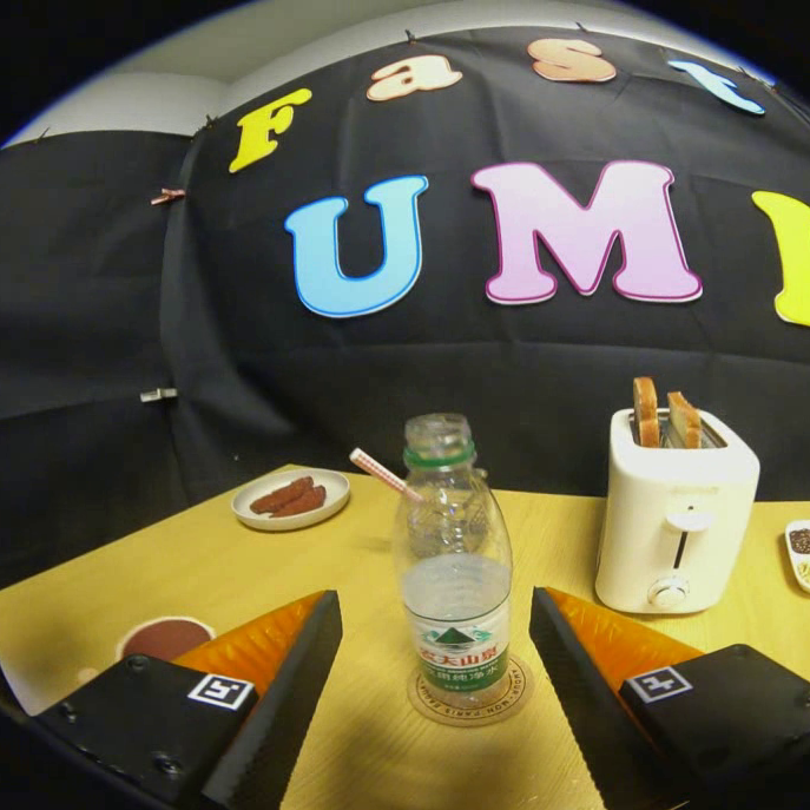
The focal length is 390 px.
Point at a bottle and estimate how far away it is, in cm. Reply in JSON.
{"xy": [454, 561], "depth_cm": 15.3}
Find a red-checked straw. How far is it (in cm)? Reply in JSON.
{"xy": [360, 458], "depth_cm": 35.9}
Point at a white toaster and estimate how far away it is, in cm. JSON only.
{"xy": [679, 487], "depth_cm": 22.1}
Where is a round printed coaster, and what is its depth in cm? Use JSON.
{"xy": [465, 717], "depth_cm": 18.5}
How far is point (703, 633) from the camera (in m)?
0.219
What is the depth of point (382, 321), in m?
0.660
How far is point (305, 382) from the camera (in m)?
0.781
